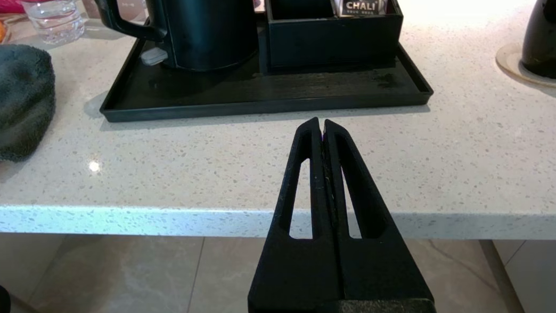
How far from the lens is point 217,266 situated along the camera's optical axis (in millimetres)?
1184

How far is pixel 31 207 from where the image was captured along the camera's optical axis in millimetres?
303

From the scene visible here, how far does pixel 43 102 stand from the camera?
1.247 ft

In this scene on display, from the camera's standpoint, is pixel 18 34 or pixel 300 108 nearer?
pixel 300 108

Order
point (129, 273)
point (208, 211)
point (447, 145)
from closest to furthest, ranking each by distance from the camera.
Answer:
point (208, 211) < point (447, 145) < point (129, 273)

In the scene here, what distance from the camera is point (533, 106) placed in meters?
0.38

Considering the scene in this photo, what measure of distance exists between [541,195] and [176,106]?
35.6 centimetres

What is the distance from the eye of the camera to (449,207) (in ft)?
0.94

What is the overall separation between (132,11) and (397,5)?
0.42 meters

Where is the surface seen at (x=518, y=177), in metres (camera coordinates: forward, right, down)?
(0.307, 0.221, 0.020)

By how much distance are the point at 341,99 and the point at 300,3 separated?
0.18 metres

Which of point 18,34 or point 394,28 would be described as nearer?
point 394,28

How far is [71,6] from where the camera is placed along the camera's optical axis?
0.50m

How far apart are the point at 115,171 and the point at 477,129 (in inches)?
14.39

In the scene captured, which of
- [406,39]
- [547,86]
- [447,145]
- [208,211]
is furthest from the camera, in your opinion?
[406,39]

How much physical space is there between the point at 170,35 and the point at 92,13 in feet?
0.68

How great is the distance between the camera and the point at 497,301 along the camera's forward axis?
1.04m

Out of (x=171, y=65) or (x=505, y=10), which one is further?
(x=505, y=10)

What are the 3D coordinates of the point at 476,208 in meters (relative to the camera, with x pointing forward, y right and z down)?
(0.286, 0.168, 0.044)

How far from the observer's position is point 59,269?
1209 mm

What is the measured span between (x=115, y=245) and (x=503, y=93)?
1265 millimetres

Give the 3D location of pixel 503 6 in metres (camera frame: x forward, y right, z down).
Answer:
(0.576, 0.392, -0.261)

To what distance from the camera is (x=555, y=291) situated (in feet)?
2.75
